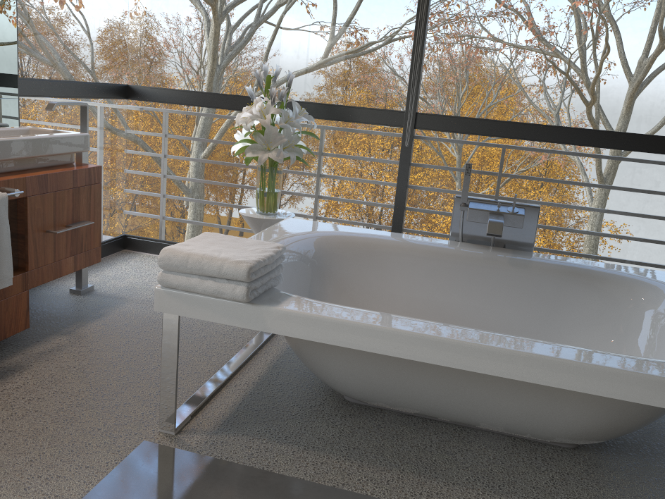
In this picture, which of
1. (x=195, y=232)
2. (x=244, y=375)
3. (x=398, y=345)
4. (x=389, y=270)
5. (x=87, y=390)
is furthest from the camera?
(x=195, y=232)

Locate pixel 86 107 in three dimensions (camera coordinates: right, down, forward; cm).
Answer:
(-123, -71, 310)

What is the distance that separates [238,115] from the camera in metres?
3.16

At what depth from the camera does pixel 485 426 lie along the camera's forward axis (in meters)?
2.21

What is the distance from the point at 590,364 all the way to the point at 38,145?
2.28 metres

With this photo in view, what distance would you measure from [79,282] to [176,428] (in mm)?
1516

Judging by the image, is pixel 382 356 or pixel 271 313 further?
pixel 382 356

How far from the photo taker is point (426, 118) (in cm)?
351

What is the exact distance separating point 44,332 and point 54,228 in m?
0.47

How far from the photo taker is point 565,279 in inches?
108

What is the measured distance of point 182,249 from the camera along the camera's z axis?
1930mm

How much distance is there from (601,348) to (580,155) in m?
4.23

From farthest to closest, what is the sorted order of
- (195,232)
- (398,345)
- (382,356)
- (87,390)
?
(195,232), (87,390), (382,356), (398,345)

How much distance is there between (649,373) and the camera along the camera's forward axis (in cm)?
166

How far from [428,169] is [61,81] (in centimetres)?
5041

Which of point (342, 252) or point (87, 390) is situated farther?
point (342, 252)

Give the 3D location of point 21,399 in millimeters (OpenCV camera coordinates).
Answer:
(-1094, 529, 2194)

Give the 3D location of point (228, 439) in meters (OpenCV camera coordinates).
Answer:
(-0.34, 0.63, 2.08)

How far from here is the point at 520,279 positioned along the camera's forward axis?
2.79 m

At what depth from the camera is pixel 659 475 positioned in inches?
83.5

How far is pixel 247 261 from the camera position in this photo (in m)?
1.87

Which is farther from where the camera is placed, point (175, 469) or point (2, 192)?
point (2, 192)

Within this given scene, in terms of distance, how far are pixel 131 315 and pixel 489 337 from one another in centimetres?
191
